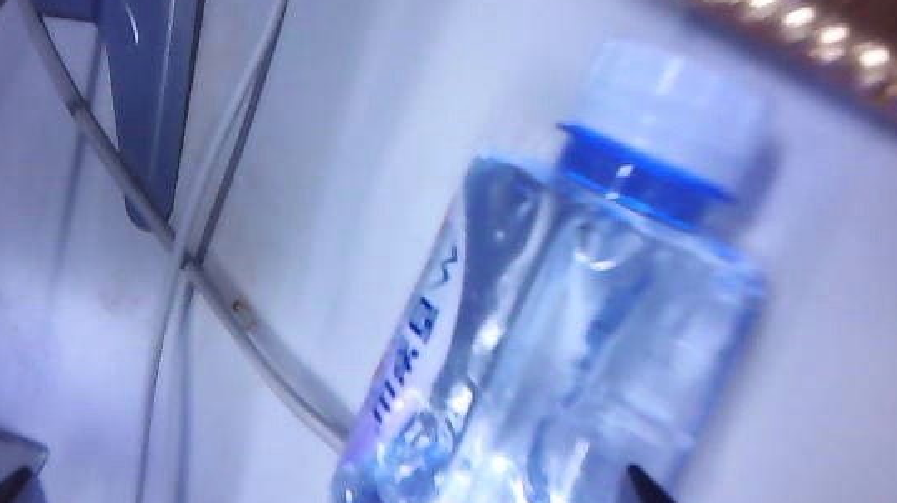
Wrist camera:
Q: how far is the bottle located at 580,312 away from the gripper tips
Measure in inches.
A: Roughly 2.5 inches.
